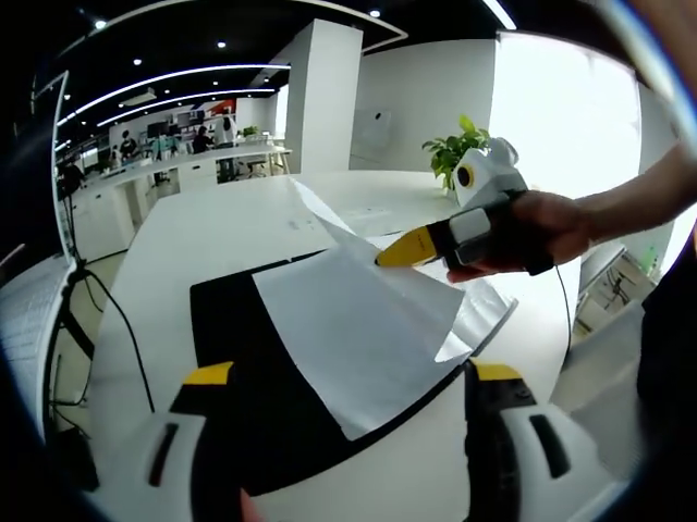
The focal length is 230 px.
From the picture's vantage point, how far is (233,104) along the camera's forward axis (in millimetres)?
5085

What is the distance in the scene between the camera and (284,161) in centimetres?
242.2

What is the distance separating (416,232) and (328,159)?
2997 millimetres

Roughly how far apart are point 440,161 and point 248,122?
733.8 cm

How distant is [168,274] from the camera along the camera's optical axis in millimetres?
326

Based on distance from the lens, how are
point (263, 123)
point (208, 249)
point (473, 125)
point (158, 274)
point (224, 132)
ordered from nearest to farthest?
point (158, 274) < point (208, 249) < point (473, 125) < point (224, 132) < point (263, 123)

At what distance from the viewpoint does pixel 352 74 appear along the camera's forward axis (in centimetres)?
225.6

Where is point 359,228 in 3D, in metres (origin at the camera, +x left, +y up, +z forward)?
(-0.020, 0.076, 0.542)

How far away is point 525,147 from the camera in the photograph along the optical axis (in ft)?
5.408

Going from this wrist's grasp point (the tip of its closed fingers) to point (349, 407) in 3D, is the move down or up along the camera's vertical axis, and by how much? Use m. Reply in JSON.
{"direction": "down", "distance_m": 0.084}

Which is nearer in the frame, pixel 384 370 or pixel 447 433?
pixel 447 433

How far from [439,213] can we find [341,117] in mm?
2571

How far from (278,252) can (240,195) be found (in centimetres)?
44.5

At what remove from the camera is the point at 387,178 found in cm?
109.7

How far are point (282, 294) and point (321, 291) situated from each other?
5.8cm

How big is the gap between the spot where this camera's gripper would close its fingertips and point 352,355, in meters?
0.138

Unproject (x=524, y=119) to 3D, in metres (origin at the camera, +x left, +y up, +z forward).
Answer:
(-1.799, 1.480, 1.523)

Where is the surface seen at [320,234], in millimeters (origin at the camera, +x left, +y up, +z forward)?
(67, 59, 499)

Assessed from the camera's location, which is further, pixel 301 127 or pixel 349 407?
pixel 301 127

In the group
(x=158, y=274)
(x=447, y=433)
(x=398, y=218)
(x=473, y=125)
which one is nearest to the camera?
(x=447, y=433)

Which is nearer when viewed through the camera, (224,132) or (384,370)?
(384,370)

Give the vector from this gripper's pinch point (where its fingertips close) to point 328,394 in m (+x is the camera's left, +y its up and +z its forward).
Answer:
(0.027, -0.075, 0.086)

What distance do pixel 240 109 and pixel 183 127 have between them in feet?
9.315

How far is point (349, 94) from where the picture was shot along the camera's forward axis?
241.6cm

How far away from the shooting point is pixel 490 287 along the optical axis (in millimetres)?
353

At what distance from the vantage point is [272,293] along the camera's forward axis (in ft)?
1.060

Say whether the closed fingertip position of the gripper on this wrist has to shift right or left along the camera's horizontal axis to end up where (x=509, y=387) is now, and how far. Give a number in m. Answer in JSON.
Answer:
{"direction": "right", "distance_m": 0.062}
